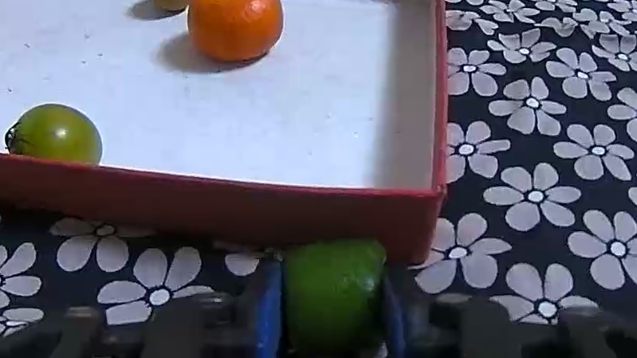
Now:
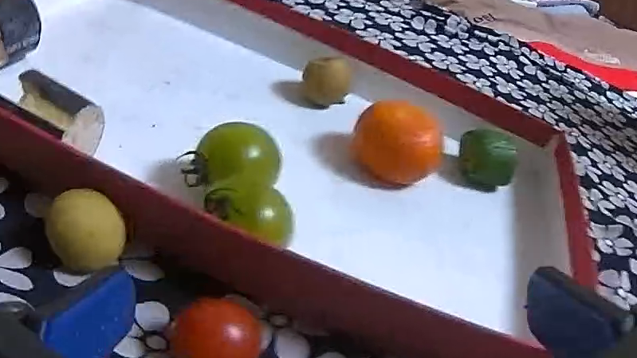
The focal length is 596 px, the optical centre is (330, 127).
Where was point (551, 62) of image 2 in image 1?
out of view
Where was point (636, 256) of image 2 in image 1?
[557, 57]
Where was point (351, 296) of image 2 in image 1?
[130, 187]
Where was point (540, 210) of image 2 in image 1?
[426, 37]
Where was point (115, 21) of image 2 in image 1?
out of view
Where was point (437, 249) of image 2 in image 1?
[287, 113]
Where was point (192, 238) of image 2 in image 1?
[0, 178]
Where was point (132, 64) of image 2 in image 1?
out of view
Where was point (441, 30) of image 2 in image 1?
out of view
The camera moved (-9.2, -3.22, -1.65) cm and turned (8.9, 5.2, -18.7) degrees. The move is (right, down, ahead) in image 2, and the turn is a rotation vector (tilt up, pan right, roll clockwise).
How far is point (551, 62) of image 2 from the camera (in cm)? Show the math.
Same point in image 1: out of view, so can't triangulate
Estimated depth ≈ 64.4 cm
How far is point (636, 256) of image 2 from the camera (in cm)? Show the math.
Same point in image 1: (557, 57)
Lens distortion: too large to triangulate
Estimated depth ≈ 30.7 cm
